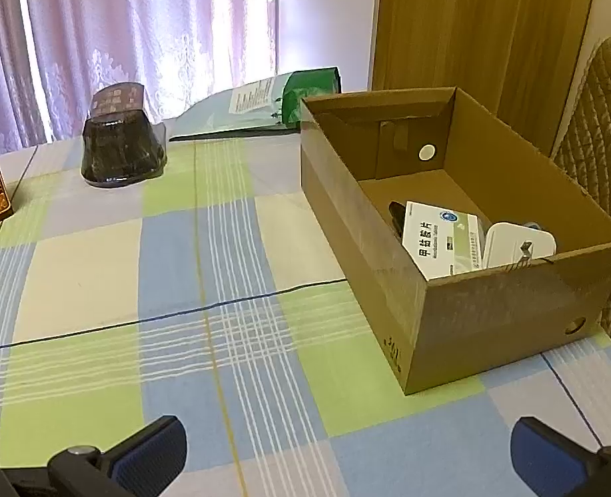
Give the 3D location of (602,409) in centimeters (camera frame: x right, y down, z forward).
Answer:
(26.9, 14.2, 37.5)

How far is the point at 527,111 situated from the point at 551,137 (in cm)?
12.2

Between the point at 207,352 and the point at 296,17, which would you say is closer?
the point at 207,352

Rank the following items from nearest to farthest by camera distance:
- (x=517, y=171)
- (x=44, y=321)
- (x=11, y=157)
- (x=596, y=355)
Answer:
(x=596, y=355) < (x=44, y=321) < (x=517, y=171) < (x=11, y=157)

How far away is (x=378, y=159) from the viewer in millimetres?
641

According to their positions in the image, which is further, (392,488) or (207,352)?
(207,352)

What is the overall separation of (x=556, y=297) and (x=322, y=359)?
0.211 metres

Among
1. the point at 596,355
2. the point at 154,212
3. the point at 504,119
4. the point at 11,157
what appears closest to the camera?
the point at 596,355

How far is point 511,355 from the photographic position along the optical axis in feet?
1.354

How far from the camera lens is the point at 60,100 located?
4.874ft

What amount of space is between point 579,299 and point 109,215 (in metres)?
0.547

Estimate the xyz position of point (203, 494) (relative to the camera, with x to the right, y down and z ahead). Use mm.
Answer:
(-80, 180, 333)

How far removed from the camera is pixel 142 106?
666mm

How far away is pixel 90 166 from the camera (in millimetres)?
656

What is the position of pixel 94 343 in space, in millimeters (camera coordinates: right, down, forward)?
(-208, 88, 450)

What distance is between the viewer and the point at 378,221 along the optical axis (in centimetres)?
38.4

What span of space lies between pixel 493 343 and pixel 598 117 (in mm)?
722

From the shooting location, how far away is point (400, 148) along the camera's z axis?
2.095ft

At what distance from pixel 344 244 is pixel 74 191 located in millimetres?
410

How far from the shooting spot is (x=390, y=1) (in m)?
0.789

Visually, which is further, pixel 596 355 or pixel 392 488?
pixel 596 355

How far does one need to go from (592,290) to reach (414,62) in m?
0.625

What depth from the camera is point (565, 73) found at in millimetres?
968
